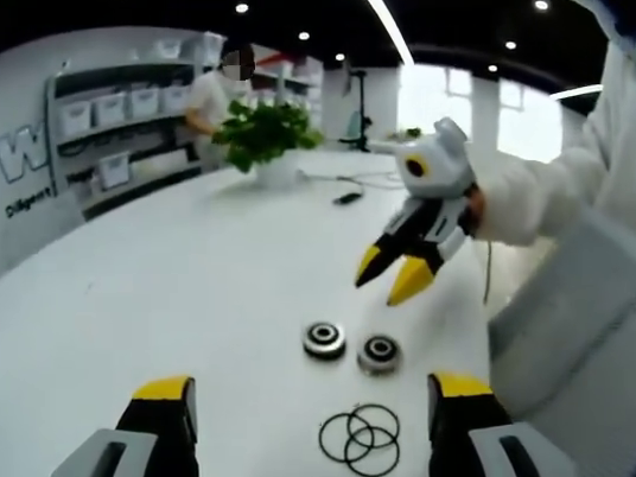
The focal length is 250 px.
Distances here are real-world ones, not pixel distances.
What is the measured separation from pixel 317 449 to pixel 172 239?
1.608 feet

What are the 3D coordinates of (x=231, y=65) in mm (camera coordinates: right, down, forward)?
(-566, -1203, 1362)

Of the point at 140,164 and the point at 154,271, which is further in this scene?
the point at 140,164

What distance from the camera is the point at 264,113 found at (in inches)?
27.83

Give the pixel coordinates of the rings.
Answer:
(360,437)

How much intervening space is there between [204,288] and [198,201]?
51.2 centimetres

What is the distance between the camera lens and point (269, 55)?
3.348 m

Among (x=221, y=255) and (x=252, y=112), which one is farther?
(x=252, y=112)

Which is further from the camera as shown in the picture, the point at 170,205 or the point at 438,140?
the point at 170,205

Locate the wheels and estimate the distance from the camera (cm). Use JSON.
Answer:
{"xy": [323, 338], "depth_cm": 22.6}

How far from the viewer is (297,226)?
0.520 meters

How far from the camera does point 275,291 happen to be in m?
0.323

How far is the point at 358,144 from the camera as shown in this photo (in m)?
2.070

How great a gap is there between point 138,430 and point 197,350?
7.73 inches

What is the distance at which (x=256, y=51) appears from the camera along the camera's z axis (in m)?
3.143

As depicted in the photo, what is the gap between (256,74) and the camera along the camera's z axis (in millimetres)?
2718

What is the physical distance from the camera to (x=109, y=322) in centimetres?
24.5

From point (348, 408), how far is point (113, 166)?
7.946 feet

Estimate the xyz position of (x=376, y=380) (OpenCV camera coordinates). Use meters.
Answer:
(0.055, 0.128, 0.199)
